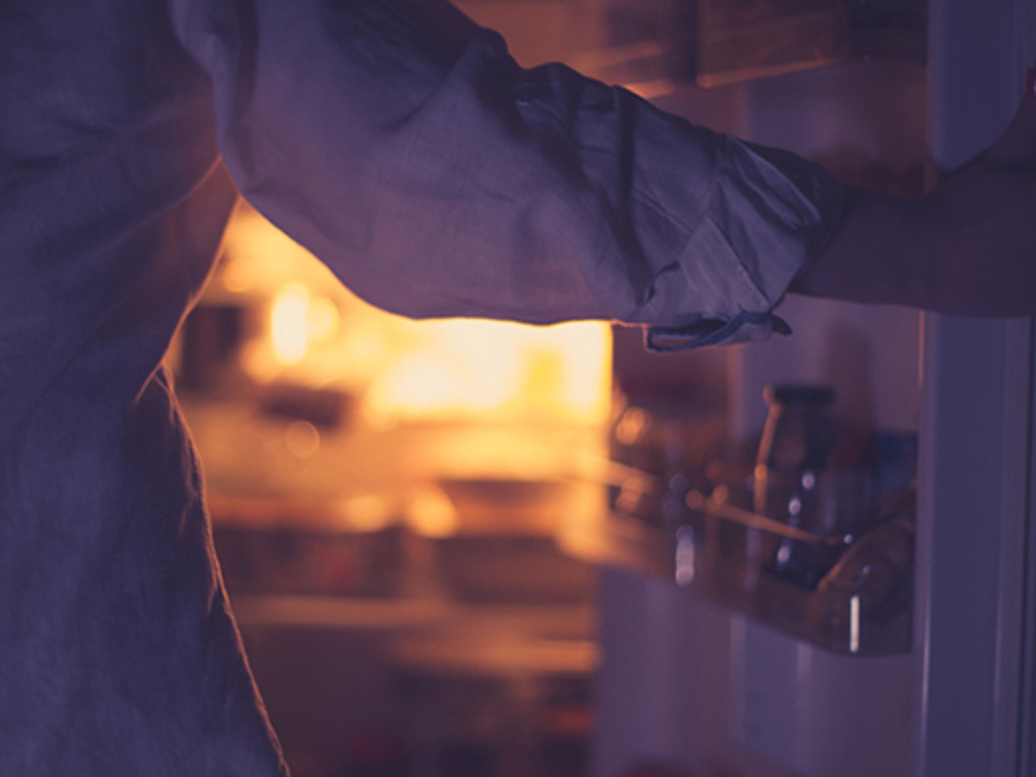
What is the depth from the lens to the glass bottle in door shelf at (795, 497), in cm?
82.9
